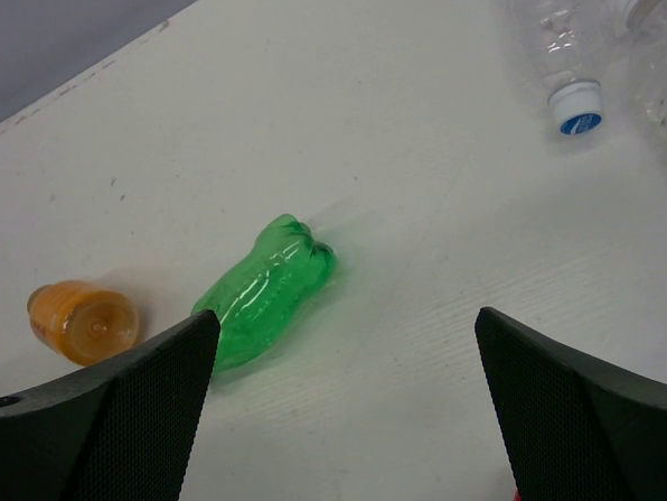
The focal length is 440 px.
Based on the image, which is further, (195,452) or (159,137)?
(159,137)

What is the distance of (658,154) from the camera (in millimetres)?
287

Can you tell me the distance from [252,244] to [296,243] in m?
0.086

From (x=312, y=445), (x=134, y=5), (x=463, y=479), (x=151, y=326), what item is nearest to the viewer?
(x=463, y=479)

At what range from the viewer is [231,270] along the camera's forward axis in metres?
0.331

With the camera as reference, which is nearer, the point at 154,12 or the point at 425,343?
the point at 425,343

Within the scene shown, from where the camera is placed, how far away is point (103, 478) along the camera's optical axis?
8.2 centimetres

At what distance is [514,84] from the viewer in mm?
341

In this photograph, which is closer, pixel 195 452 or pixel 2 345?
pixel 195 452

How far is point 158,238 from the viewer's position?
1.420 ft

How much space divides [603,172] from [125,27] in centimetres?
55.6

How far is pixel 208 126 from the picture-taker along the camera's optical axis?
0.450 m

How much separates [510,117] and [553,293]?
0.458ft

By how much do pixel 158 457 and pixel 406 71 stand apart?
36.1 centimetres

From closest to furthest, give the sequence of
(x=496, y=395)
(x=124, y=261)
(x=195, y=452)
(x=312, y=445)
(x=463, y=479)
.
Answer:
(x=496, y=395)
(x=463, y=479)
(x=312, y=445)
(x=195, y=452)
(x=124, y=261)

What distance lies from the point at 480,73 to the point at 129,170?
36.2 cm

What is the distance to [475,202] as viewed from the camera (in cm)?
32.6

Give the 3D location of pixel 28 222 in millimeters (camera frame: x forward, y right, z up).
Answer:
(514, -349, 32)

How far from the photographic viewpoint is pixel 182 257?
0.414 metres

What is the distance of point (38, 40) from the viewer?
21.54 inches

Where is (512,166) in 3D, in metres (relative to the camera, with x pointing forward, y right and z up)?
(0.323, 0.133, 0.063)

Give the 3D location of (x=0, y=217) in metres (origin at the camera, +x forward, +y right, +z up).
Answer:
(0.535, -0.397, 0.038)

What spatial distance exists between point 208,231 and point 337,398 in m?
0.194
